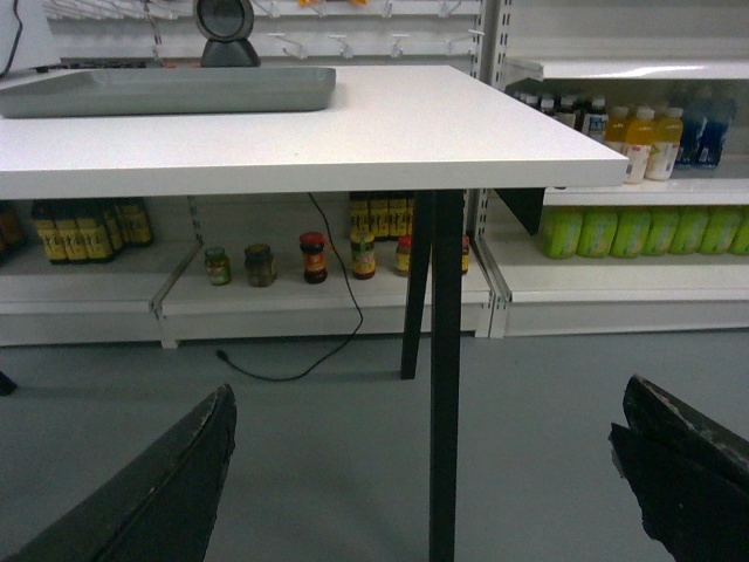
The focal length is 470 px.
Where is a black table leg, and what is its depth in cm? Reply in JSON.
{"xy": [445, 375], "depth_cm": 65.8}
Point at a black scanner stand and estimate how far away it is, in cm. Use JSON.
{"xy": [228, 29], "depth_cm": 77.8}
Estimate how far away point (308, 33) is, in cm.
132.2
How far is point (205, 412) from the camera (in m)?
0.09
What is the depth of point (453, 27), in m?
1.34
